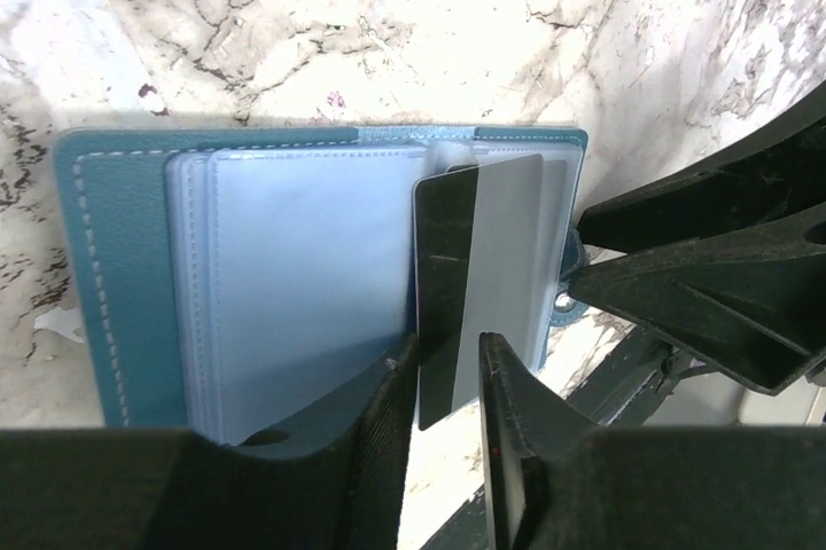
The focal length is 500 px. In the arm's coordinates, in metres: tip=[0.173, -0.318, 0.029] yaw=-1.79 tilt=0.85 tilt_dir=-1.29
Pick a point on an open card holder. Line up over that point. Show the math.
Open card holder: at (108, 287)
Going straight down, the gripper lands at: (434, 334)
Gap right in the image ~ -0.072 m
Gap up in the image ~ 0.043 m
Image right, in the arm's axes = (cos(yaw), sin(yaw)) = (cos(-1.79), sin(-1.79)) = (-0.217, -0.976)
Image up, in the arm's axes = (-sin(yaw), cos(yaw)) = (0.976, -0.217)
Move = gap right * image right + gap up * image up = -0.072 * (-0.217, -0.976) + 0.043 * (0.976, -0.217) = (0.058, 0.061) m
Goal = tip + move = (0.173, -0.318) + (0.058, 0.061) = (0.231, -0.257) m
Length of the move = sqrt(0.058**2 + 0.061**2) = 0.084 m
Already lined up (within 0.02 m)? 0.084 >= 0.02, so no
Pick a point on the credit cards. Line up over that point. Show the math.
Credit cards: at (498, 264)
Going straight down, the gripper lands at: (434, 334)
Gap right in the image ~ 0.030 m
Gap up in the image ~ 0.013 m
Image right, in the arm's axes = (cos(yaw), sin(yaw)) = (cos(-1.79), sin(-1.79)) = (-0.217, -0.976)
Image up, in the arm's axes = (-sin(yaw), cos(yaw)) = (0.976, -0.217)
Move = gap right * image right + gap up * image up = 0.030 * (-0.217, -0.976) + 0.013 * (0.976, -0.217) = (0.006, -0.032) m
Goal = tip + move = (0.173, -0.318) + (0.006, -0.032) = (0.179, -0.350) m
Length of the move = sqrt(0.006**2 + (-0.032)**2) = 0.033 m
Already lined up (within 0.02 m)? 0.033 >= 0.02, so no
